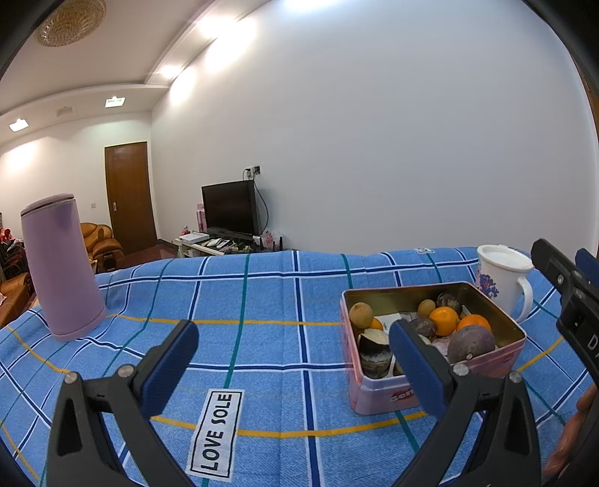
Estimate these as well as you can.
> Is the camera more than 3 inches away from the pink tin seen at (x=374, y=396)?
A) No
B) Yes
B
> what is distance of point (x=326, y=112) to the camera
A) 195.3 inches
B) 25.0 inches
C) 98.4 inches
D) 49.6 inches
D
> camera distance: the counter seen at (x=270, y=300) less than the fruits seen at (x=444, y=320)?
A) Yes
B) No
B
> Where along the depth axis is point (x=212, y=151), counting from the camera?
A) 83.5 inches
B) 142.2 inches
A
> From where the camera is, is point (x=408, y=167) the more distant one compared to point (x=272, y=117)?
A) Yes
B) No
B
